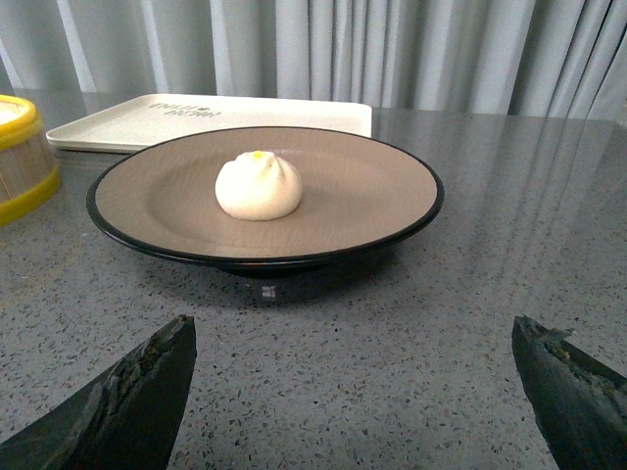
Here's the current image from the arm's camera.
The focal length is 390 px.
The depth of the beige plate at (362, 187) is 296 mm.
The depth of the cream tray at (148, 119) is 573 mm.
The depth of the white pleated bun at (260, 187) is 245 mm.
The depth of the spot at pixel (370, 381) is 177 mm.
The depth of the spot at pixel (38, 395) is 167 mm.
The depth of the spot at pixel (430, 266) is 260 mm.
The spot at pixel (484, 235) sits 299 mm from the camera.
